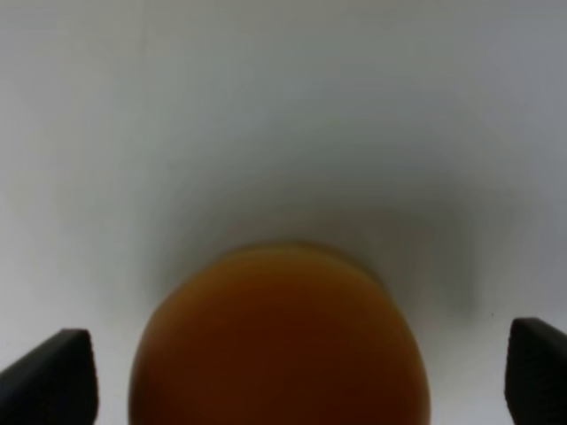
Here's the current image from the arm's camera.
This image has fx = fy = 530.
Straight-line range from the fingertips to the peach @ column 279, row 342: 0.012 meters.
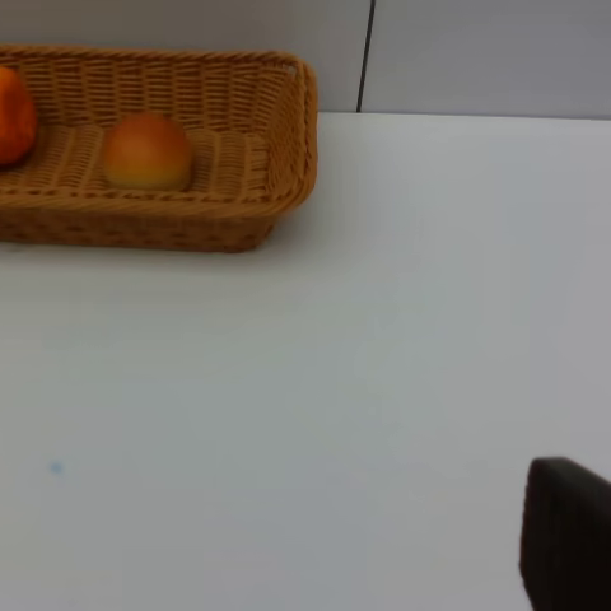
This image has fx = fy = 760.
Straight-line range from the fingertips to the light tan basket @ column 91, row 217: 0.405 meters.
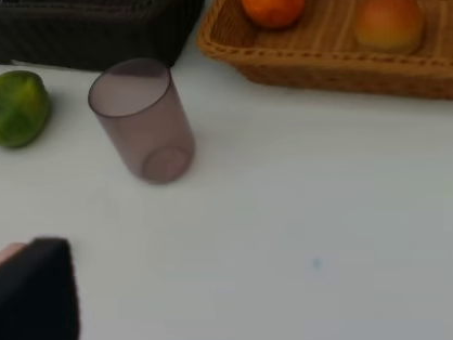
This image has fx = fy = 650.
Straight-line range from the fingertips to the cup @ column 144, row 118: 0.418 meters.
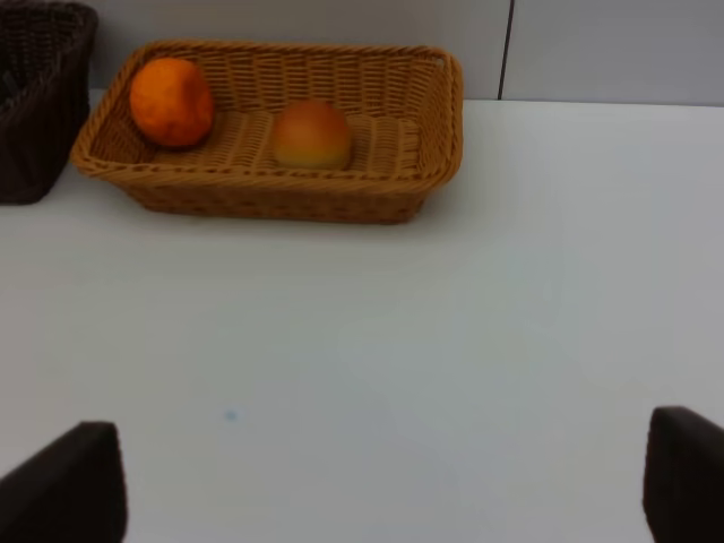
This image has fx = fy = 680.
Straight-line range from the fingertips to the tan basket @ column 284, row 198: 0.407 meters.
